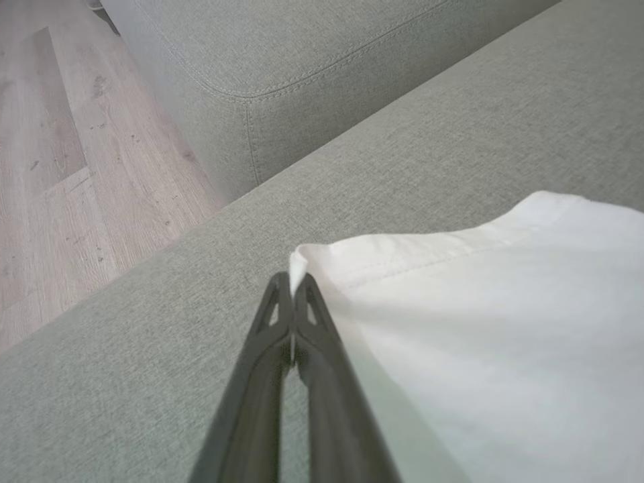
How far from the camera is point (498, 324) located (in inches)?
5.21

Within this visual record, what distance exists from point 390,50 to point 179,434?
0.36 meters

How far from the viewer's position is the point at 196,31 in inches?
14.39

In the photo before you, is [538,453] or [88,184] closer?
[538,453]

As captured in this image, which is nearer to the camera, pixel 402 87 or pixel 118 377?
pixel 118 377

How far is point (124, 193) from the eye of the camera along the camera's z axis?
0.74 meters

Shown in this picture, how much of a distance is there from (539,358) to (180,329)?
0.504 ft

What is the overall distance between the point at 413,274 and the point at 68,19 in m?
1.97

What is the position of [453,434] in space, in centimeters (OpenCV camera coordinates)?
(4.4, 6.5, 11.0)

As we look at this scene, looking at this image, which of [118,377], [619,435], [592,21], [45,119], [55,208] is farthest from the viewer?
[45,119]

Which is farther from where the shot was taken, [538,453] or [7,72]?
[7,72]

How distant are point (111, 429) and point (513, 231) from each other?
0.659 feet

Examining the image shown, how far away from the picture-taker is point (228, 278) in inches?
6.63

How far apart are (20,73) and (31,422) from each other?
1665mm

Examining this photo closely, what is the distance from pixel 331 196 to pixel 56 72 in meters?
1.48

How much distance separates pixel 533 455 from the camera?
10.6 cm

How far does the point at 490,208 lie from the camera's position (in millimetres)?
160

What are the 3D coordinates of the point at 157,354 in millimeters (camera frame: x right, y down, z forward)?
(-80, 55, 150)

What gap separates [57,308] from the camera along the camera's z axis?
0.60 metres

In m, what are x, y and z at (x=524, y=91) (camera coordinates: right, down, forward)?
(0.119, -0.088, 0.204)

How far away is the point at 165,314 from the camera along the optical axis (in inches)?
6.43

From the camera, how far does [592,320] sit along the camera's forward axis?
0.13 m

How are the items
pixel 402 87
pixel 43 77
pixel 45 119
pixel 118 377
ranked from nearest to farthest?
pixel 118 377 < pixel 402 87 < pixel 45 119 < pixel 43 77
